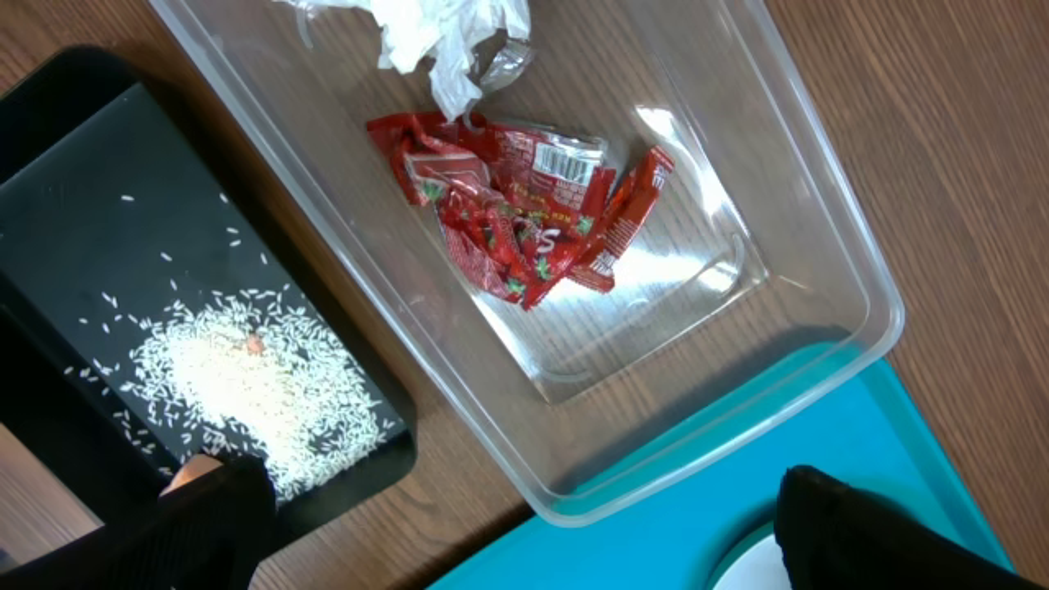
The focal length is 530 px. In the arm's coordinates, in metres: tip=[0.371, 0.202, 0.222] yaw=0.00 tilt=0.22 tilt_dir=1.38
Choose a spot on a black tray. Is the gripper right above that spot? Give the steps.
Black tray: pixel (95, 148)
Where the gripper would land: (508, 270)
Offset right in the image: about -0.228 m
Offset up in the image: about 0.063 m
Image right, in the arm's axes = (cos(yaw), sin(yaw)) = (cos(0.00), sin(0.00)) = (1.000, 0.000)
Image up, in the arm's axes = (-sin(yaw), cos(yaw)) = (0.000, 1.000)
Move = offset right * image right + offset up * image up = -0.228 * (1.000, 0.000) + 0.063 * (0.000, 1.000) = (-0.228, 0.063) m
Goal = tip + move = (0.371, 0.202) + (-0.228, 0.063) = (0.143, 0.265) m
Distance to move = sqrt((-0.228)^2 + 0.063^2) = 0.237 m
Lined up (within 0.02 m)? 0.237 >= 0.02, so no
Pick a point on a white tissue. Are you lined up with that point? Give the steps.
White tissue: pixel (431, 27)
Where the gripper would land: (508, 270)
Offset right in the image: about -0.035 m
Offset up in the image: about 0.116 m
Image right, in the arm's axes = (cos(yaw), sin(yaw)) = (cos(0.00), sin(0.00)) = (1.000, 0.000)
Image up, in the arm's axes = (-sin(yaw), cos(yaw)) = (0.000, 1.000)
Move = offset right * image right + offset up * image up = -0.035 * (1.000, 0.000) + 0.116 * (0.000, 1.000) = (-0.035, 0.116) m
Goal = tip + move = (0.371, 0.202) + (-0.035, 0.116) = (0.336, 0.318) m
Distance to move = sqrt((-0.035)^2 + 0.116^2) = 0.121 m
Lined up (within 0.02 m)? 0.121 >= 0.02, so no
